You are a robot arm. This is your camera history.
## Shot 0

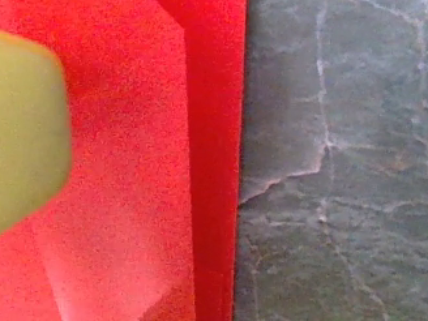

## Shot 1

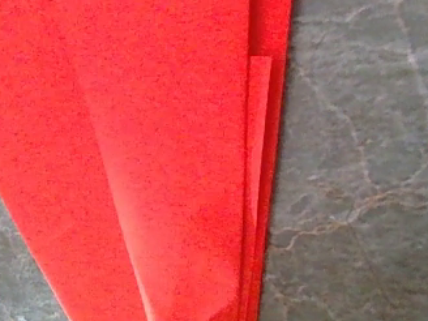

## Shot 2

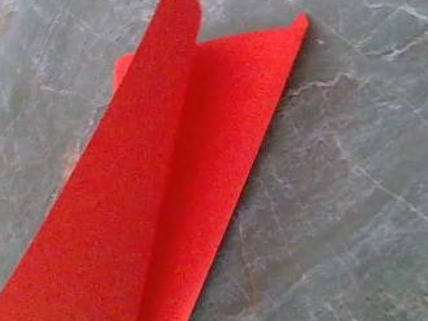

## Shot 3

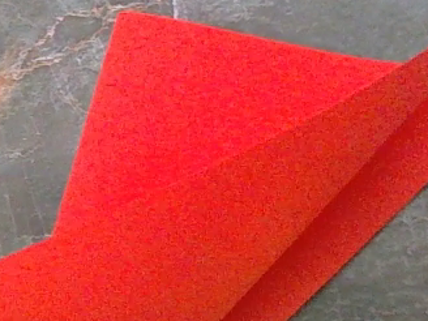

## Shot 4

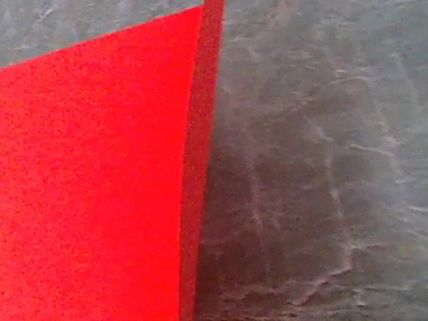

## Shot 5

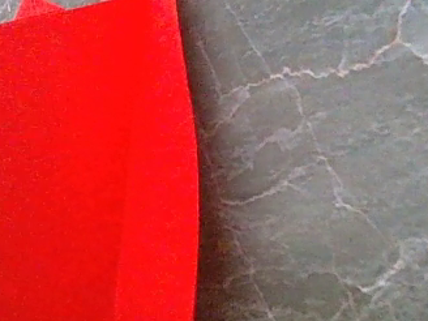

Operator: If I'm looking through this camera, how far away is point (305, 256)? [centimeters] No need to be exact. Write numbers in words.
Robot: Nine centimetres
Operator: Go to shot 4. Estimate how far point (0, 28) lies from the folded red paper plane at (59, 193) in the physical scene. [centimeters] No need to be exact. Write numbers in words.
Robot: Fourteen centimetres
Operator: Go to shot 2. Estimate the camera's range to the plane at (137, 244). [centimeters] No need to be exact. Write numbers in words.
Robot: Fifteen centimetres
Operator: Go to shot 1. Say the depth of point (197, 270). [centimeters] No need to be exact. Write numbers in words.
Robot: Nine centimetres
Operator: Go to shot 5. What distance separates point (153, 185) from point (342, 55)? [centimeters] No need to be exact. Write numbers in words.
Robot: Four centimetres
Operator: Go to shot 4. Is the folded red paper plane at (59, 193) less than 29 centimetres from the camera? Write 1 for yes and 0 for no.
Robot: 1
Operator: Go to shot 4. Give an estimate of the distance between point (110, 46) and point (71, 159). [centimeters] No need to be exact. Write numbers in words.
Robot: Three centimetres
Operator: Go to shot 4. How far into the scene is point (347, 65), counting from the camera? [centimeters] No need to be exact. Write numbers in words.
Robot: Twelve centimetres
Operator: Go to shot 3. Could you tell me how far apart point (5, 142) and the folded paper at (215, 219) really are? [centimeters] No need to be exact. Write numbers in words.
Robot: Eight centimetres
